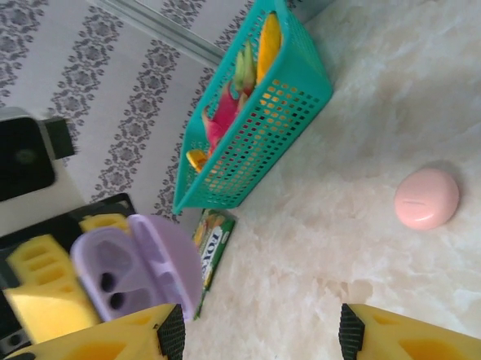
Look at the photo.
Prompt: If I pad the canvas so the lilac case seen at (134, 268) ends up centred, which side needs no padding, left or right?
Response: right

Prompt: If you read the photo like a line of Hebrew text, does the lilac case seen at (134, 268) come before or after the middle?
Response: after

